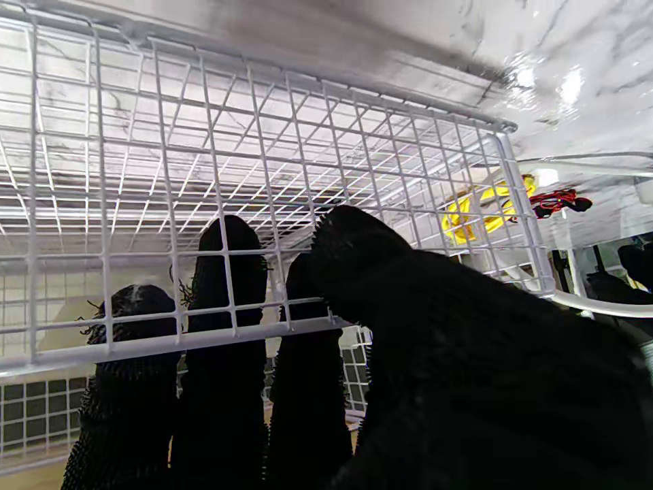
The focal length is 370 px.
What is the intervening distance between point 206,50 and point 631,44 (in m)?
0.182

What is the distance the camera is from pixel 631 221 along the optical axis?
658 millimetres

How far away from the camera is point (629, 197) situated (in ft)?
1.549

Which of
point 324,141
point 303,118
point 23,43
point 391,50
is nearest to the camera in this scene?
point 23,43

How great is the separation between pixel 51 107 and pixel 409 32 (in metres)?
0.142

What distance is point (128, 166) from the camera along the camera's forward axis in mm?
196

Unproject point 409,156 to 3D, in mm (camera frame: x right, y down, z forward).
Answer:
(53, -58, 250)

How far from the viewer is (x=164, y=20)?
114mm

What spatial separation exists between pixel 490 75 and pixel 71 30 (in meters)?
0.168

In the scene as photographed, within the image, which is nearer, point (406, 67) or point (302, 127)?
point (406, 67)

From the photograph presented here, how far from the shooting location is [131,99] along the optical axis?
0.145 meters

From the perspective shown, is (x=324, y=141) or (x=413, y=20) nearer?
(x=413, y=20)

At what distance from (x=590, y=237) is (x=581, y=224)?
7.76 inches

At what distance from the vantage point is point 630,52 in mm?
181

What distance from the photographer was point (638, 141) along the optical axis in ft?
0.976

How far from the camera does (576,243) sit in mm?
833

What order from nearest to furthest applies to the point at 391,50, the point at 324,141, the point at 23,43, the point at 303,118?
the point at 23,43 → the point at 391,50 → the point at 303,118 → the point at 324,141

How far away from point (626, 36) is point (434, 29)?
0.091 m

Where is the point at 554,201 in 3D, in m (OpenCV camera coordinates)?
(0.233, -0.045, 0.408)

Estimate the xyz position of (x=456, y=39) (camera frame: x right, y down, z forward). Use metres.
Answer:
(0.049, -0.079, 0.150)

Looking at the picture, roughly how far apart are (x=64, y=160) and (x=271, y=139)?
0.107m

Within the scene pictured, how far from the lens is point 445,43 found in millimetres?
151

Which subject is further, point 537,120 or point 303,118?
point 537,120
